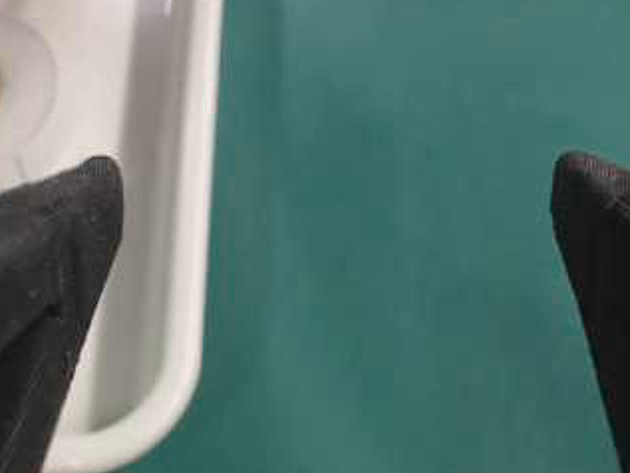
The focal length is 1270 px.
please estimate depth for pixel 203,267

14.7 inches

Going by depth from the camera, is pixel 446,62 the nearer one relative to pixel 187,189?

Nope

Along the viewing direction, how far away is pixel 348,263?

16.3 inches

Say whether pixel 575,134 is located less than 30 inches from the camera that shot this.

Yep

